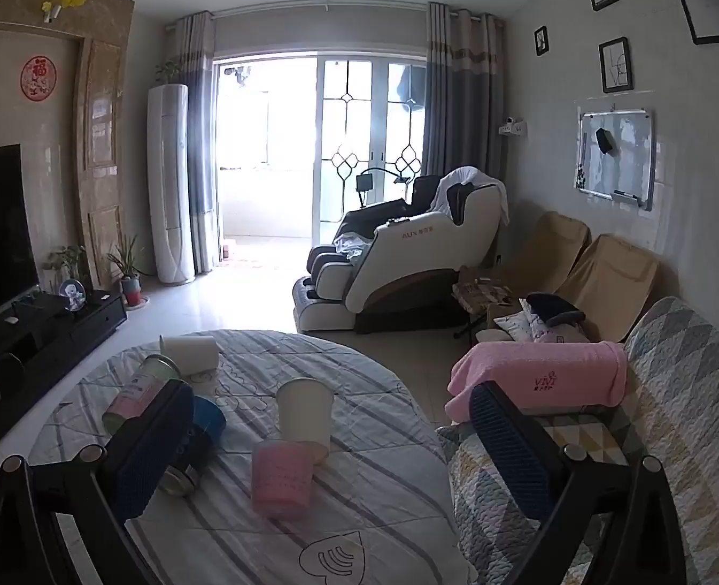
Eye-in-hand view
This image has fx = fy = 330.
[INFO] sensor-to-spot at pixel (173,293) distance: 7.8 feet
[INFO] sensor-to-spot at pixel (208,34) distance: 6.8 feet
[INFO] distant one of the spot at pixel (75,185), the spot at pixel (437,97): the spot at pixel (437,97)
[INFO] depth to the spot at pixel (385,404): 1.5 feet
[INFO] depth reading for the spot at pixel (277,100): 9.4 feet
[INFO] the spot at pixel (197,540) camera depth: 0.7 feet
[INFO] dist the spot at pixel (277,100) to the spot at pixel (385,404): 10.8 feet
